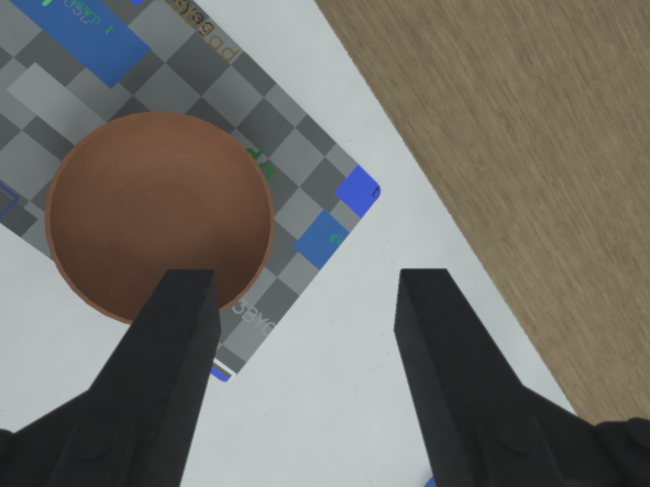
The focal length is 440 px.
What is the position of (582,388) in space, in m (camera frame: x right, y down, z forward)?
(1.022, 0.577, 1.778)

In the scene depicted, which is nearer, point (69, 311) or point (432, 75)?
point (69, 311)

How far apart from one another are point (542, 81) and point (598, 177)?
448 mm

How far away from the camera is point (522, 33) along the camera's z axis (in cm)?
158.4

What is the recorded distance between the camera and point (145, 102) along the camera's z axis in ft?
1.066

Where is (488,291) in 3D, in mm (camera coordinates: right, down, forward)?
(162, 48, 441)

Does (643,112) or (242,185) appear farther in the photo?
(643,112)

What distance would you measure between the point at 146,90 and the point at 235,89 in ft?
0.218

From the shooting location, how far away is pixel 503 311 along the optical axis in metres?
0.448

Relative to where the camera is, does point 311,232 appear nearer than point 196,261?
No

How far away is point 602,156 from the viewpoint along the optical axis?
1743 millimetres

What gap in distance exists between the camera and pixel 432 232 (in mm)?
415

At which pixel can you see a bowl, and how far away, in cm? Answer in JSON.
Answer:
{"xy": [157, 211], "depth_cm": 32.9}

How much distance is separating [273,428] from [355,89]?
0.299 metres

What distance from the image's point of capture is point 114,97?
1.042ft

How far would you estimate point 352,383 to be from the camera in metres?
0.397

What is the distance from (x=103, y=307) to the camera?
0.943 feet

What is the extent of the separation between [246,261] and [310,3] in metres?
0.220
